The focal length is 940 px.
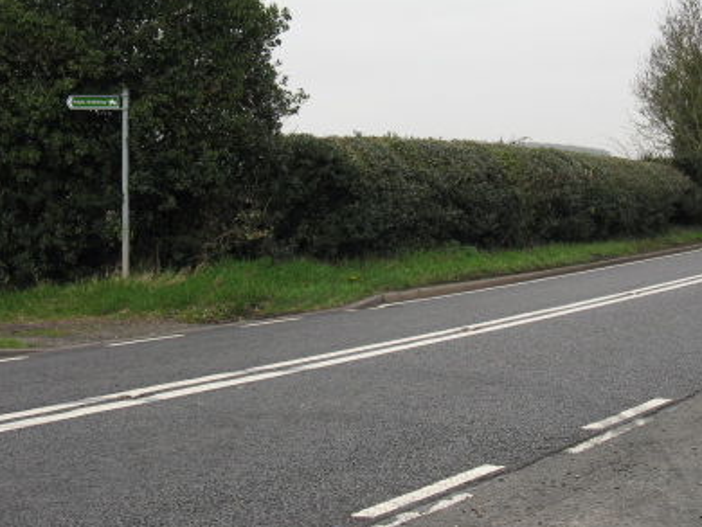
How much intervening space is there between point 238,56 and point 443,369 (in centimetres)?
825

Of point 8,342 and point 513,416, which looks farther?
point 8,342

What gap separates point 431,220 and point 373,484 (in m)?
13.7

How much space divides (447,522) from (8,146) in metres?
11.5

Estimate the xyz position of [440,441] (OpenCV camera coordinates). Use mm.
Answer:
(556, 1103, 5905)

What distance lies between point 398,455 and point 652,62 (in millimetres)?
36260

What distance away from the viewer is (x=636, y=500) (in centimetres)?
477

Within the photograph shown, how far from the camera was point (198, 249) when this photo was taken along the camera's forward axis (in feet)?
50.2

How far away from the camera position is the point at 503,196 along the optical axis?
20345 mm

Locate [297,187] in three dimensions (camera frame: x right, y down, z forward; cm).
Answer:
(-89, -128, 1595)

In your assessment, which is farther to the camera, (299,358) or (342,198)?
(342,198)

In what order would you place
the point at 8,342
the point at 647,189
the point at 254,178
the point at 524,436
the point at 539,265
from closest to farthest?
1. the point at 524,436
2. the point at 8,342
3. the point at 254,178
4. the point at 539,265
5. the point at 647,189

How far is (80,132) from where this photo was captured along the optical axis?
14388 mm

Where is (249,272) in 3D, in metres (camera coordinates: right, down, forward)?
(-1.55, 0.13, 14.66)

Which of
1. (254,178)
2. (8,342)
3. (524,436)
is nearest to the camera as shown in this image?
(524,436)

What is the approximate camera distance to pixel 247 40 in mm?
15230

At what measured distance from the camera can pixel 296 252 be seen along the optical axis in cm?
1655

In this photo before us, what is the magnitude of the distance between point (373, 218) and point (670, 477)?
1187 centimetres

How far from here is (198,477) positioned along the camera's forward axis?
5252mm

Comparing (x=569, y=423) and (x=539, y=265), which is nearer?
(x=569, y=423)

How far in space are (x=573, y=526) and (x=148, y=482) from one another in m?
2.23

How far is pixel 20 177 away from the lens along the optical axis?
1420cm

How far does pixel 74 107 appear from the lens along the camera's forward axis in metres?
13.0
